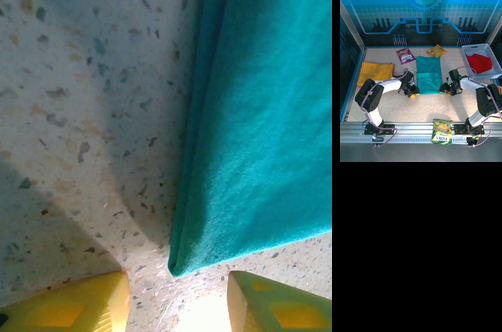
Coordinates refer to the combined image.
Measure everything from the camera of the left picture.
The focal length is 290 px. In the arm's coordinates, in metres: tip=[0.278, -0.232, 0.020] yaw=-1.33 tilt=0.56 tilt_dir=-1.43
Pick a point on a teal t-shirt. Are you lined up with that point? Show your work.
Teal t-shirt: at (184, 258)
Going straight down, the gripper lands at: (170, 276)
Gap right in the picture ≈ 0.003 m
Gap up in the picture ≈ 0.009 m
Picture right, in the arm's axes = (cos(yaw), sin(yaw)) = (cos(-1.33), sin(-1.33)) = (0.238, -0.971)
Picture up, in the arm's axes = (-sin(yaw), cos(yaw)) = (0.971, 0.238)
Move = gap right × picture right + gap up × picture up = 0.003 × (0.238, -0.971) + 0.009 × (0.971, 0.238) = (0.009, -0.001) m
New position = tip + move = (0.278, -0.232) + (0.009, -0.001) = (0.287, -0.233) m
Length of the move = √(0.009² + (-0.001)²) = 0.009 m
Lined up (within 0.02 m)? 0.009 < 0.02, so yes
